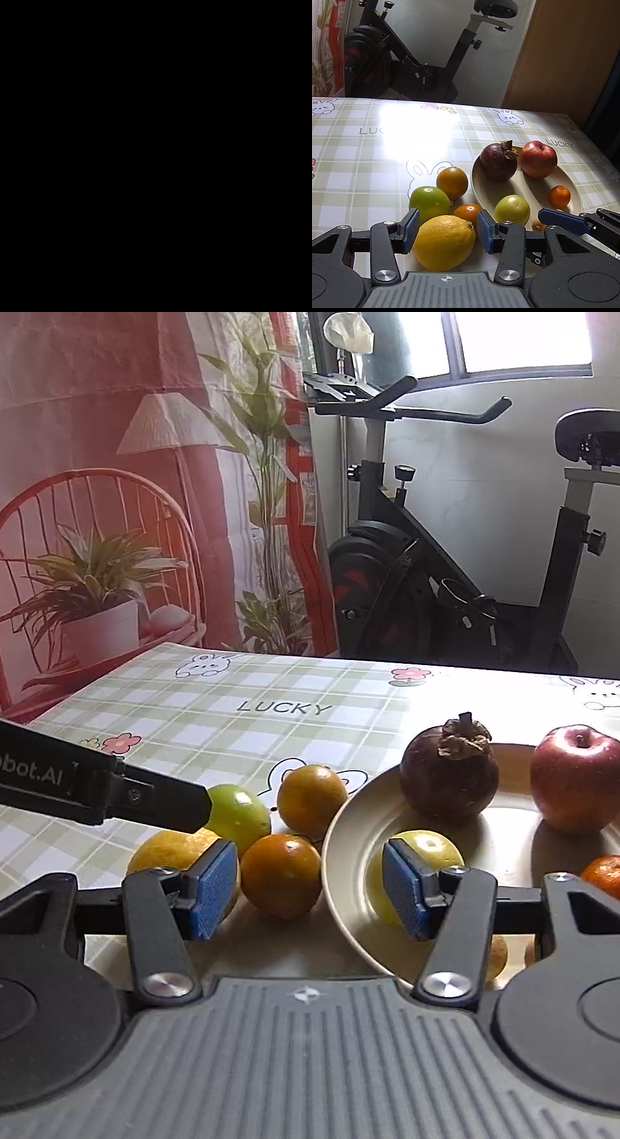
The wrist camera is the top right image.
(1) Is the lemon at pixel column 444, row 243 or is the green apple at pixel column 429, row 203 the farther one from the camera?
Solution: The green apple.
(2) Find the distance between the green apple at pixel column 429, row 203 and the table at pixel column 339, row 156.
Solution: 179 millimeters.
(3) How far is the dark purple fruit at pixel column 498, row 164 away from the beige plate at pixel column 575, row 196?
Solution: 154 millimeters.
